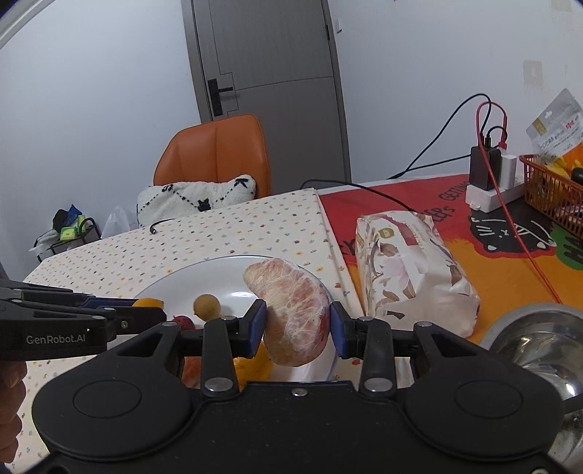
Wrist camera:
1. camera to pixel column 364, row 131 distance pls
(in centimetres) Answer in a sentence.
Pixel column 364, row 131 is at a depth of 135 centimeters.
2. Pick the farther one: pixel column 122, row 224 or pixel column 237, row 171. Answer in a sentence.
Measured from the camera, the farther of pixel column 122, row 224 and pixel column 237, row 171 is pixel column 122, row 224.
3. If I'm looking through this camera, how far away is pixel column 94, row 237? (in centimetres) Answer in a sentence.
The depth of pixel column 94, row 237 is 158 centimeters.
4. Pixel column 219, row 346 and pixel column 503, row 263: which is further from the camera? Answer in a sentence.
For pixel column 219, row 346 versus pixel column 503, row 263, the deeper object is pixel column 503, row 263.
5. Find the distance between pixel column 324, row 367 and the camera. (in centimetres) Answer in a sentence.
The range from the camera to pixel column 324, row 367 is 15 centimeters.
6. In the actual world, pixel column 237, row 171 is how far from pixel column 324, row 367? (in centimetres) Answer in a sentence.
Measured in 3D, the distance from pixel column 237, row 171 to pixel column 324, row 367 is 81 centimeters.
